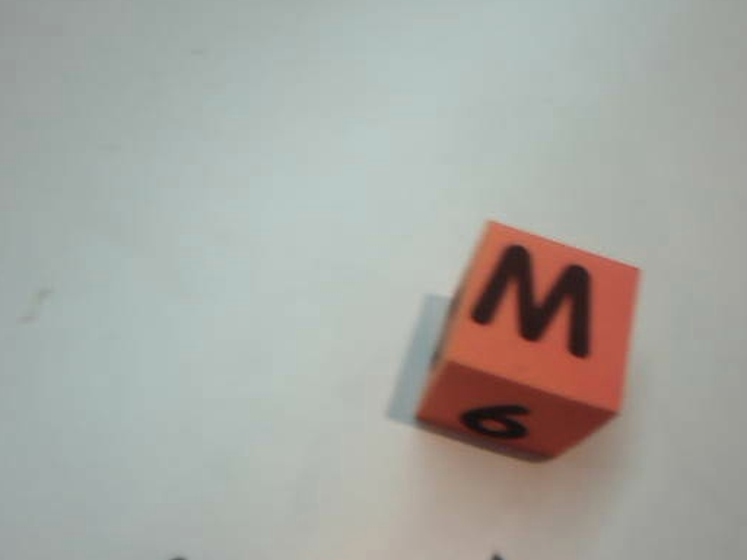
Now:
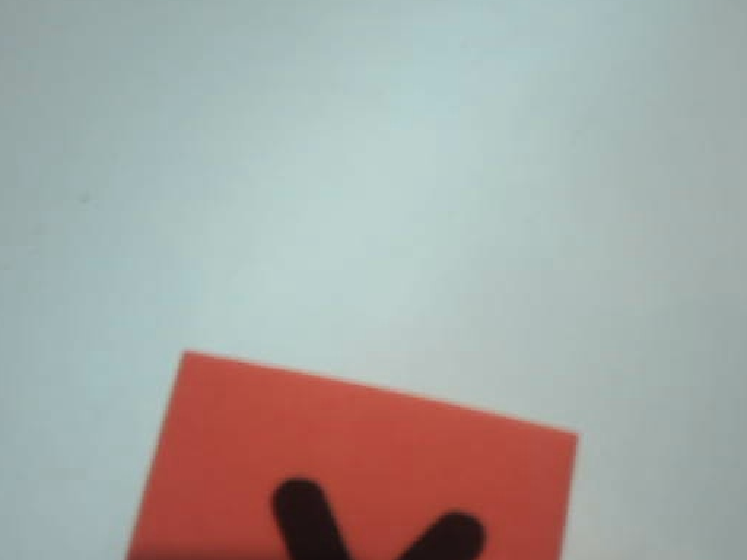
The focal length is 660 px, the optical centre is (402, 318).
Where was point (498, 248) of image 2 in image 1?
[590, 136]
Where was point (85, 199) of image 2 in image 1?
[194, 55]
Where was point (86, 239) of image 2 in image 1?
[198, 91]
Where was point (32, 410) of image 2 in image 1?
[156, 239]
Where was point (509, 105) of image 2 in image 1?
[593, 14]
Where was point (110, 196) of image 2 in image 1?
[218, 54]
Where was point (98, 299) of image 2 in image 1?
[213, 146]
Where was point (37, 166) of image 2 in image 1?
[144, 21]
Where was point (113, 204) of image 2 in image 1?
[221, 63]
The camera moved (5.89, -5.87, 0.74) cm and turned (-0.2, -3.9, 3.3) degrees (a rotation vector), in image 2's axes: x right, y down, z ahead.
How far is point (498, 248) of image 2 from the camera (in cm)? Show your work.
Same point in image 1: (590, 136)
Lens distortion: small
Without the rotation = (590, 136) rotated by (0.2, 3.9, -3.3) degrees = (629, 117)
Parallax in x = 629 - 498 = 131 px
Pixels from centre = 629 - 402 = 227 px
Depth = (focal length · move right - pixels from centre · move ahead) / parallax = (660 · 5.89 - 227 · 0.74) / 131 = (3887.4 - 167.98) / 131 = 3719.42 / 131 = 28.4 cm
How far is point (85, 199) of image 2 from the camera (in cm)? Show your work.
Same point in image 1: (194, 55)
Lens distortion: small
Without the rotation = (194, 55) rotated by (0.2, 3.9, -3.3) degrees = (228, 68)
Parallax in x = 228 - 85 = 143 px
Pixels from centre = 228 - 402 = -174 px
Depth = (focal length · move right - pixels from centre · move ahead) / parallax = (660 · 5.89 - (-174) · 0.74) / 143 = (3887.4 - (-128.76)) / 143 = 4016.16 / 143 = 28.1 cm
